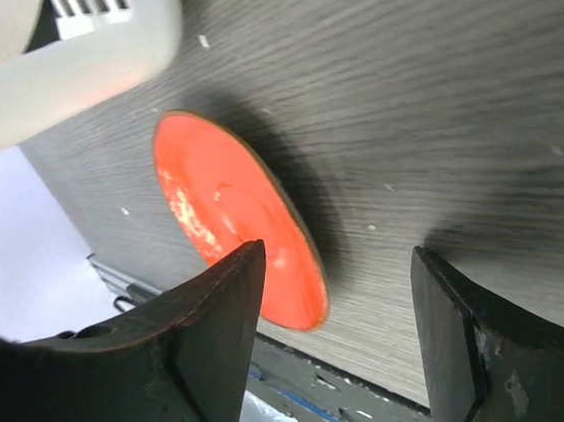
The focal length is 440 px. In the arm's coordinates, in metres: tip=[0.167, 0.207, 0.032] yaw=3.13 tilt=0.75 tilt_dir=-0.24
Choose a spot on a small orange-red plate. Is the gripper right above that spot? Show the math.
Small orange-red plate: pixel (232, 209)
Spot straight below the gripper: (373, 223)
Gap right in the picture: about -0.071 m
Gap up in the picture: about -0.026 m (measured parallel to the ground, though from here the point appears above the landing spot)
Picture right, in the arm's axes = (cos(yaw), sin(yaw)) = (cos(3.13), sin(3.13)) = (-1.000, 0.012)
Picture up, in the arm's axes = (-sin(yaw), cos(yaw)) = (-0.012, -1.000)
Move = gap right * picture right + gap up * picture up = -0.071 * (-1.000, 0.012) + (-0.026) * (-0.012, -1.000) = (0.071, 0.025) m
Goal = tip + move = (0.167, 0.207) + (0.071, 0.025) = (0.238, 0.232) m
Distance to move = sqrt(0.071^2 + 0.025^2) = 0.075 m
Lined up (within 0.02 m)? 0.075 >= 0.02, so no
